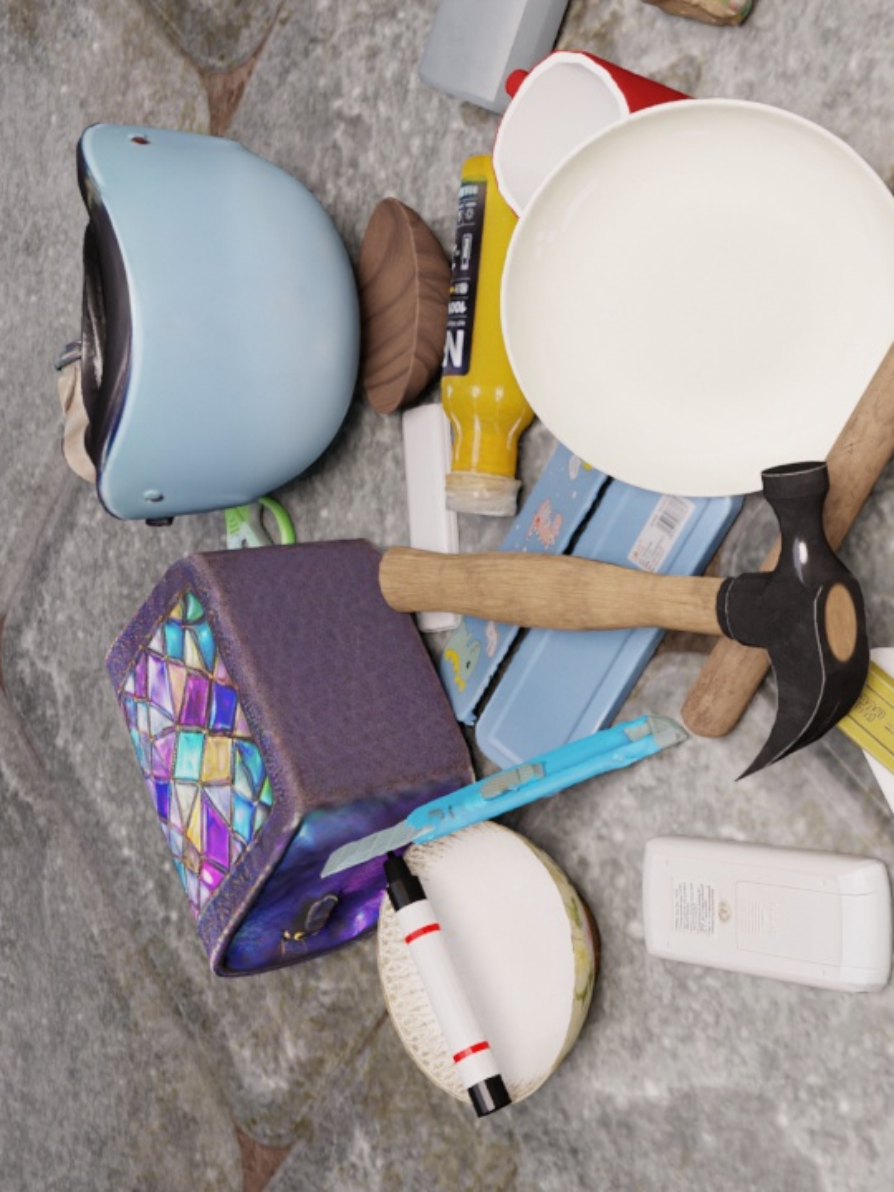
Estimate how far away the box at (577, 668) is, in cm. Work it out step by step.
Endpoints: (478, 750), (742, 498)
True size ≈ 19.0 cm
Size in pixels = √((742 − 478)² + (750 − 498)²) = 365 px
Focal length ≈ 1520 px
Distance = focal length × true size / size in pixels = 1520 × 19.0 / 365 = 79.1 cm
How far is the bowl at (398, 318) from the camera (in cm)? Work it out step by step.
Endpoints: (391, 196), (391, 415)
True size ≈ 12.3 cm
Size in pixels = 415 − 196 = 219 px
Distance = focal length × true size / size in pixels = 1520 × 12.3 / 219 = 85.4 cm
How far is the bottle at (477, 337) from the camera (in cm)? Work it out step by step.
Endpoints: (472, 155), (497, 516)
True size ≈ 19.4 cm
Size in pixels = √((497 − 472)² + (516 − 155)²) = 362 px
Distance = focal length × true size / size in pixels = 1520 × 19.4 / 362 = 81.5 cm
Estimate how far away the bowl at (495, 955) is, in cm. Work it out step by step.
Endpoints: (467, 828), (467, 1102)
True size ≈ 14.3 cm
Size in pixels = 1102 − 828 = 274 px
Distance = focal length × true size / size in pixels = 1520 × 14.3 / 274 = 79.3 cm
